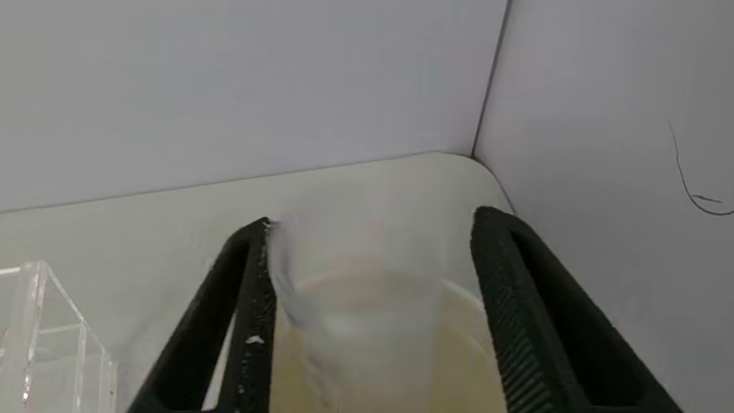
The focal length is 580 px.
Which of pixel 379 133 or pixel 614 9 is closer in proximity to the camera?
pixel 614 9

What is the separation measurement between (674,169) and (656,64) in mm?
33

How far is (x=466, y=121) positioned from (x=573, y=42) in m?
0.10

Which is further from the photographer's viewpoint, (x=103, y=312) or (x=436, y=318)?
(x=103, y=312)

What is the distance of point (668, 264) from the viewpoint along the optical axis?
0.19m

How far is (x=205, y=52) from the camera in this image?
0.831 ft

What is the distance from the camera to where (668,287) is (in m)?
0.19

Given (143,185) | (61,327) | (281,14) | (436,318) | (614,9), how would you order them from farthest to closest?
(143,185)
(281,14)
(61,327)
(614,9)
(436,318)

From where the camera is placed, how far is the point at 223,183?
31.0cm

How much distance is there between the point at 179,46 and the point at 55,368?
14.1 cm

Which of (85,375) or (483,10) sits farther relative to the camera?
(483,10)

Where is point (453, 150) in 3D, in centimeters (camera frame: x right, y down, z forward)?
(4.8, -3.1, 33.2)

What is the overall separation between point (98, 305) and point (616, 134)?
0.741ft

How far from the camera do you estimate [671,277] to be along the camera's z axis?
0.19m

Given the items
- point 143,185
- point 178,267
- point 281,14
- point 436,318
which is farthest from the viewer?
point 143,185

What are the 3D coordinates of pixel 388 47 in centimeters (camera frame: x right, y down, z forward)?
(0.9, -7.2, 27.5)

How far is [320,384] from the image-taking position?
5.96 inches

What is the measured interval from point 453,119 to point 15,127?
0.701 feet

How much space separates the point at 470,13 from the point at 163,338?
20.0 cm

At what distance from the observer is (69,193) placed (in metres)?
0.29

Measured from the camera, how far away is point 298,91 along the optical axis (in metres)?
0.28

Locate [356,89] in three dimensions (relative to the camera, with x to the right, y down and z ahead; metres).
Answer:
(-0.006, -0.056, 0.288)

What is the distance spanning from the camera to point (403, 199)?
0.31m
